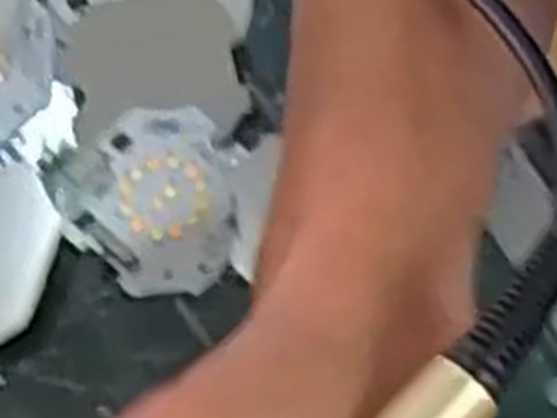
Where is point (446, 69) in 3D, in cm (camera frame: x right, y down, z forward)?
(3.7, -3.1, 29.4)

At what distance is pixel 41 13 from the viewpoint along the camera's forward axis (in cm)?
38.1

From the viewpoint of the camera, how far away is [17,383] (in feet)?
1.129

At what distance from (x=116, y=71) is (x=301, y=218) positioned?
0.346 feet

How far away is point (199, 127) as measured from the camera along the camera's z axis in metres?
0.365

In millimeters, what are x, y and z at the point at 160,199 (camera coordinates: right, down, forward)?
(-30, -3, 359)

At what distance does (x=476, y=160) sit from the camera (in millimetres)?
291

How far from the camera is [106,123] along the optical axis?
36.5 cm

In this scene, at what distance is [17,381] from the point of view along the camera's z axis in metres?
0.345

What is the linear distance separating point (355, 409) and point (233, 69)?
0.544 ft

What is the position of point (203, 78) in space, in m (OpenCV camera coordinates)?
(-0.020, -0.035, 0.371)

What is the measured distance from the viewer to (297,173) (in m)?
0.296

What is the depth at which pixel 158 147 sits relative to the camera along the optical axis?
1.193 feet

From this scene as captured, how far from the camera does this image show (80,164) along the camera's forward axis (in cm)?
36.1
